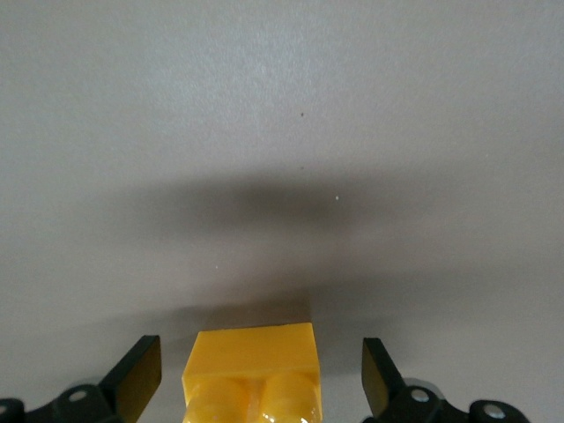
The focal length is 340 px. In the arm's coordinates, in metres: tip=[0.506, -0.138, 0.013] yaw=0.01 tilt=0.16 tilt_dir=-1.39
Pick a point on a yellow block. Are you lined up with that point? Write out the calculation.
Yellow block: at (251, 374)
Going straight down, the gripper lands at: (263, 344)
Gap right in the picture: about -0.005 m
Gap up in the picture: about -0.005 m
Picture right, in the arm's axes = (cos(yaw), sin(yaw)) = (cos(0.01), sin(0.01)) = (1.000, 0.010)
Picture up, in the arm's axes = (-sin(yaw), cos(yaw)) = (-0.010, 1.000)
Move = gap right * picture right + gap up * picture up = -0.005 * (1.000, 0.010) + (-0.005) * (-0.010, 1.000) = (-0.005, -0.005) m
Goal = tip + move = (0.506, -0.138) + (-0.005, -0.005) = (0.501, -0.143) m
Distance to move = sqrt((-0.005)^2 + (-0.005)^2) = 0.007 m
Lined up (within 0.02 m)? 0.007 < 0.02, so yes
